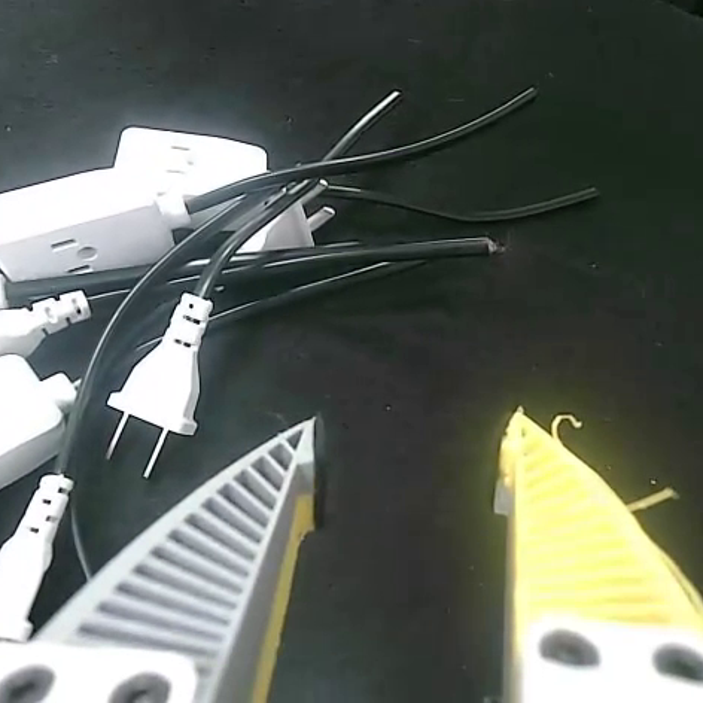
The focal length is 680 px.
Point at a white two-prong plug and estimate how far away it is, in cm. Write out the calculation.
Location: (158, 393)
Edges: (138, 364), (195, 405)
Size in pixels = √((195 − 138)² + (405 − 364)²) = 70 px
Real size ≈ 2.0 cm
Depth = focal length × real size ÷ size in pixels = 680 × 2.0 ÷ 70 = 19.4 cm
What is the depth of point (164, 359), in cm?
19.5
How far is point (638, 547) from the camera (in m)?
0.090
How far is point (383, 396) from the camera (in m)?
0.222
